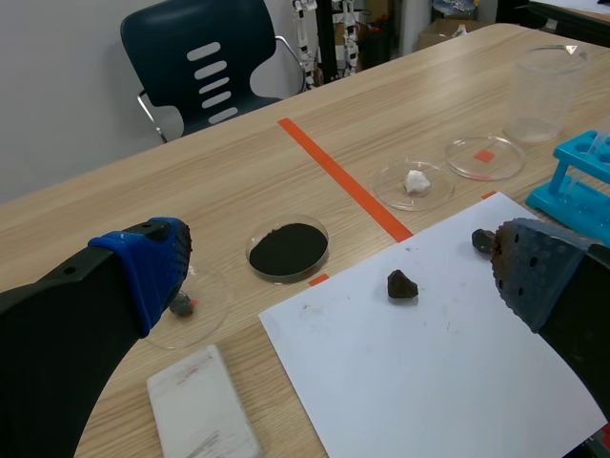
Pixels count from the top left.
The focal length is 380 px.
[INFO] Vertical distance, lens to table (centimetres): 28.7
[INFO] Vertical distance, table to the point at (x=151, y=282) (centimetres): 21.5
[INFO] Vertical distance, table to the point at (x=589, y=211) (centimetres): 1.5
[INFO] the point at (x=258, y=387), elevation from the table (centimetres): 0.0
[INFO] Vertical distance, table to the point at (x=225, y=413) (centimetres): 1.6
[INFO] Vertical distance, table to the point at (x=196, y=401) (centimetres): 1.5
